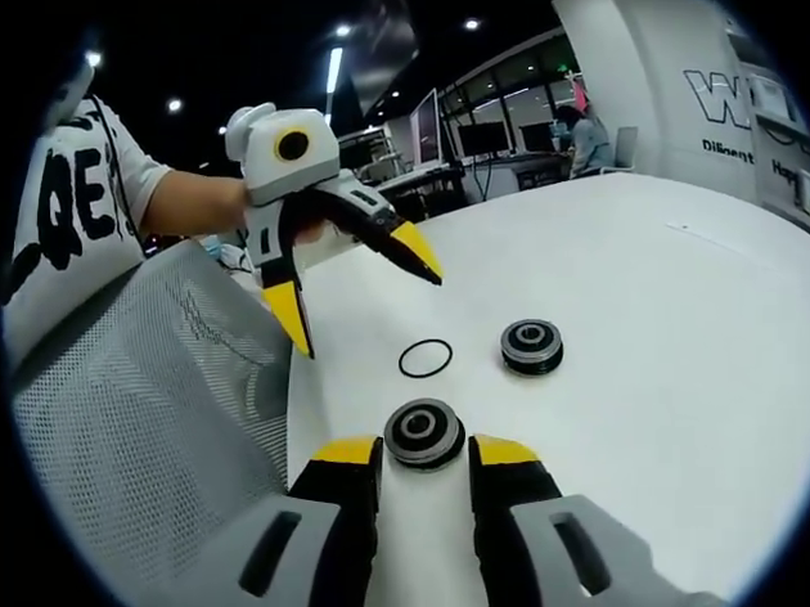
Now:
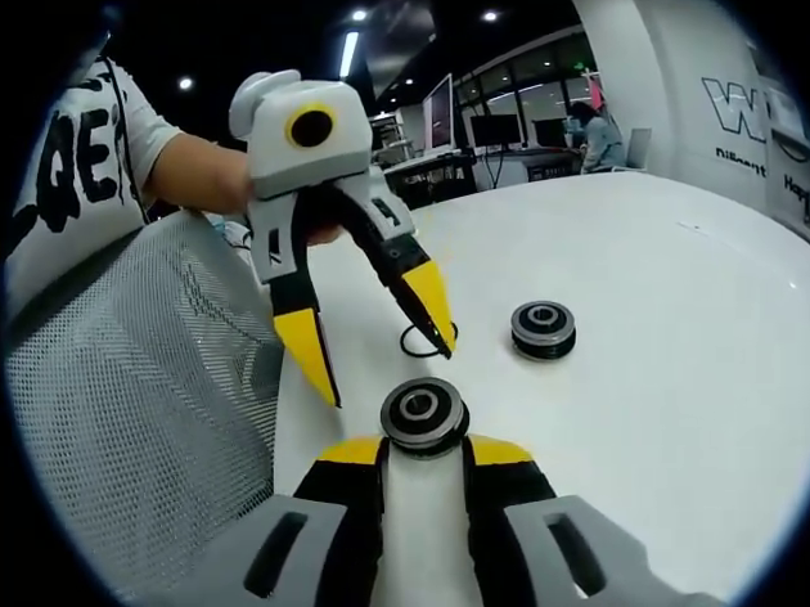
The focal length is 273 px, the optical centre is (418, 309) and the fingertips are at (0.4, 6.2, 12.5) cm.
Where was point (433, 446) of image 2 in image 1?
[432, 461]
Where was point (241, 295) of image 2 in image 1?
[240, 318]
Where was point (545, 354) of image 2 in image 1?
[535, 370]
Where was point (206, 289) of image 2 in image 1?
[206, 314]
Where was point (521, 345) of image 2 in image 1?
[511, 363]
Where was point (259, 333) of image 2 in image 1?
[259, 356]
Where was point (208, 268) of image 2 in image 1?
[207, 293]
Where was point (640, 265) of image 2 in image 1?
[627, 272]
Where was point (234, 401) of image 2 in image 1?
[240, 423]
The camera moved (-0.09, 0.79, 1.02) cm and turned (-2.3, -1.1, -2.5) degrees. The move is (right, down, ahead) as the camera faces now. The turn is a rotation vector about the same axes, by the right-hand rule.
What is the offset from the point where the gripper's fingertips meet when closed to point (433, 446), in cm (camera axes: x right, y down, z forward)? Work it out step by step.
Match in image 1: (432, 461)
Lens distortion: too large to triangulate
Depth: about 11.4 cm
Right of the camera: about 0.7 cm
Down from the camera: about 6.3 cm
Offset = (right, down, depth) - fingertips = (0.7, 6.3, 11.4) - (0.4, 6.2, 12.5) = (0.3, 0.1, -1.1) cm
Between the fingers? yes
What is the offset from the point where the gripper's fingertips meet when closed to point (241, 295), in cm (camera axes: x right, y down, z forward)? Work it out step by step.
Match in image 1: (240, 318)
Lens distortion: too large to triangulate
Depth: about 24.5 cm
Right of the camera: about -18.8 cm
Down from the camera: about -1.5 cm
Offset = (right, down, depth) - fingertips = (-18.8, -1.5, 24.5) - (0.4, 6.2, 12.5) = (-19.2, -7.7, 12.0) cm
Between the fingers? no
